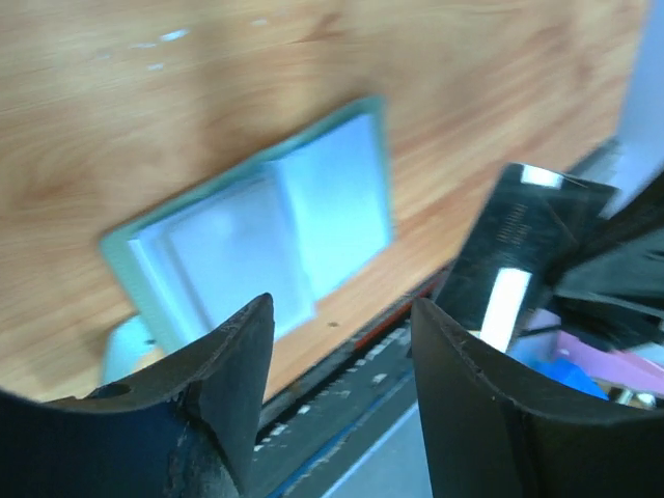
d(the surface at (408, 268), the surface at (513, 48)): 183 mm
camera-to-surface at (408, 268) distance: 344 mm
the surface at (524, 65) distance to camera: 354 mm
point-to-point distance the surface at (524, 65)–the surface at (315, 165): 231 mm
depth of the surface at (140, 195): 179 mm
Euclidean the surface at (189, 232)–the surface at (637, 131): 672 mm
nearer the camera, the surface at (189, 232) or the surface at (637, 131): the surface at (189, 232)
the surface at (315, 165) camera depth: 227 mm
